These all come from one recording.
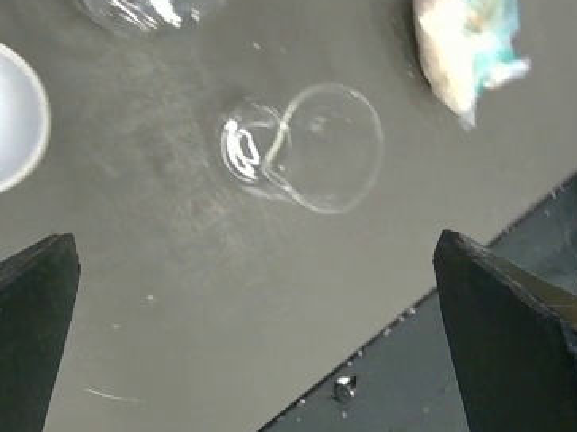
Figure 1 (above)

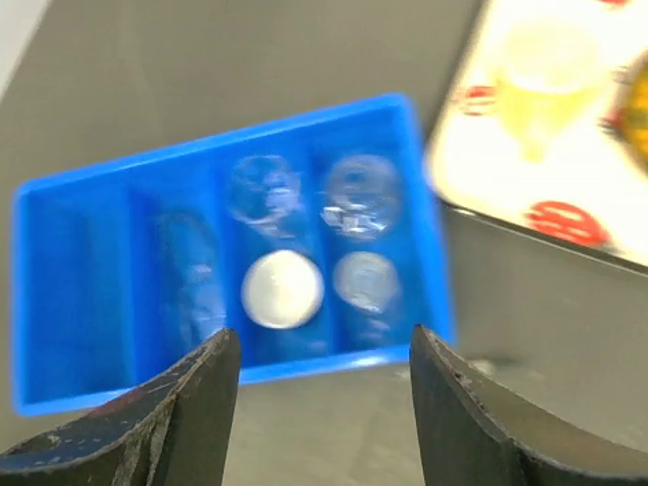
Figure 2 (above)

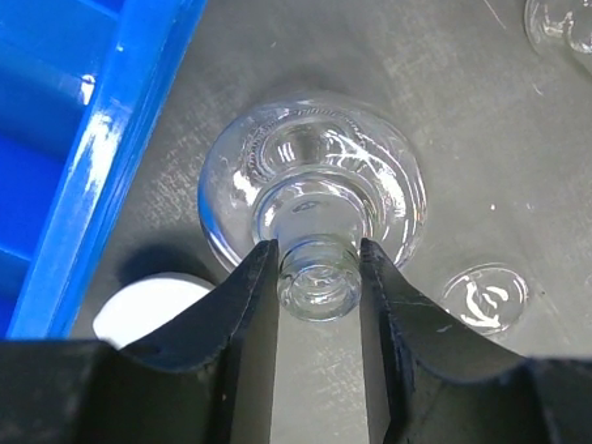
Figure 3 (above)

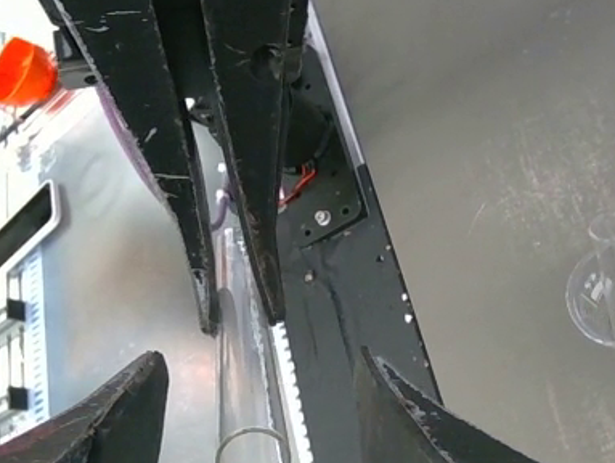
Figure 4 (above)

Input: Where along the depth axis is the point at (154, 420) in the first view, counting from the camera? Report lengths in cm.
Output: 32.0 centimeters
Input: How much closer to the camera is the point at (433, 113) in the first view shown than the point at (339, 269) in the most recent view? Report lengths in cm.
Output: 12.8 centimeters
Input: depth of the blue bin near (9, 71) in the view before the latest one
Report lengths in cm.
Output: 19.4 centimeters
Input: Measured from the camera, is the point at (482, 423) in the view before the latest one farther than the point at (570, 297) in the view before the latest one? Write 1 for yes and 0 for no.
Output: 0
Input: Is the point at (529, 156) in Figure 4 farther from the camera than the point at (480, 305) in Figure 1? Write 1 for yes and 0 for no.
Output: 1
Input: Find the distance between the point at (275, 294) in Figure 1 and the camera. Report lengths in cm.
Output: 35.1 centimeters
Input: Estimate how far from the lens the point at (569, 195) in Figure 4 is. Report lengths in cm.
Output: 44.1 centimeters
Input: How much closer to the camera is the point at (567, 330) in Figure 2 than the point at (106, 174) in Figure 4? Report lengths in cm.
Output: 36.2 centimeters
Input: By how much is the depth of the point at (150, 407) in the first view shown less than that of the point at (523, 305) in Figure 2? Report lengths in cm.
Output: 11.6 centimeters
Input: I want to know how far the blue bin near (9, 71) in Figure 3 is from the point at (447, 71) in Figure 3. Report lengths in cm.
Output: 16.8 centimeters
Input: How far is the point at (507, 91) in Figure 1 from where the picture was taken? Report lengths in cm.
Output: 43.7 centimeters
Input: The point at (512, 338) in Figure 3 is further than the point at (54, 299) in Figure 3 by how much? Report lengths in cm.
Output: 11.9 centimeters
